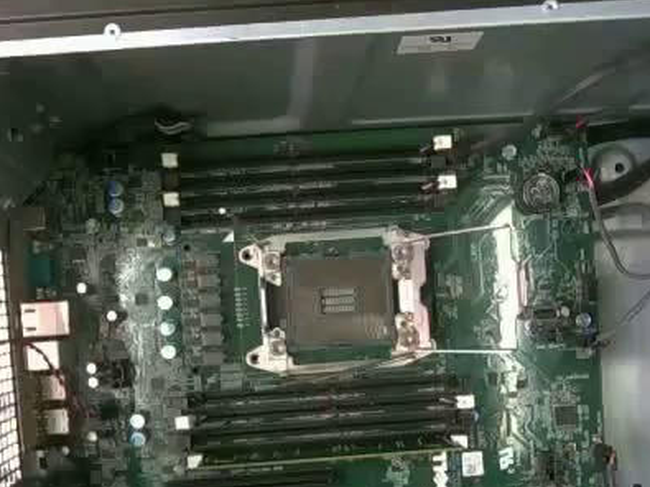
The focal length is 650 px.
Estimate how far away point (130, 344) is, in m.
0.352
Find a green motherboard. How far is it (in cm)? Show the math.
Location: (354, 313)
Edges: (75, 385), (597, 360)
Apparent size = sqrt((597 - 75)**2 + (385 - 360)**2) = 523 px
True size ~ 28.7 cm
Distance from the camera = focal length * true size / apparent size = 650 * 28.7 / 523 = 35.7 cm
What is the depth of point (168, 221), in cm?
34.9
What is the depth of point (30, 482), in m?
0.316
